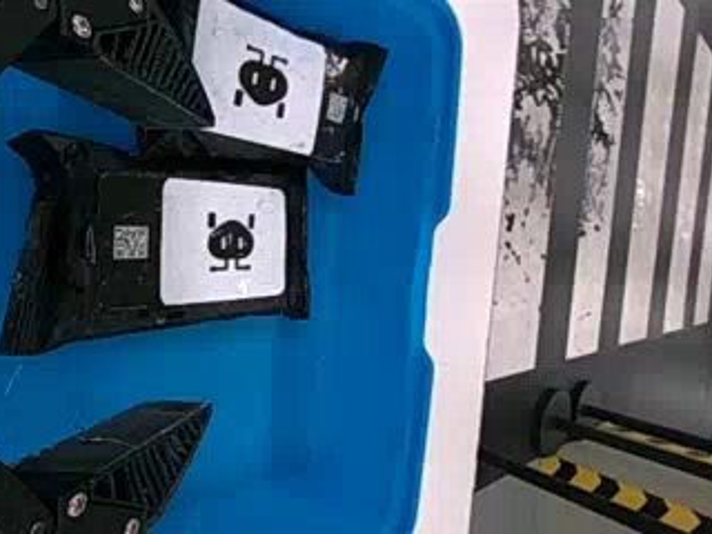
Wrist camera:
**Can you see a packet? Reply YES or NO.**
YES

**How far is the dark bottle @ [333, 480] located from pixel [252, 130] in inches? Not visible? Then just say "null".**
null

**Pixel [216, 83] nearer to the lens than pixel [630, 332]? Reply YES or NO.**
YES

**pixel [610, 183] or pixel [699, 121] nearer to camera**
Pixel [610, 183]

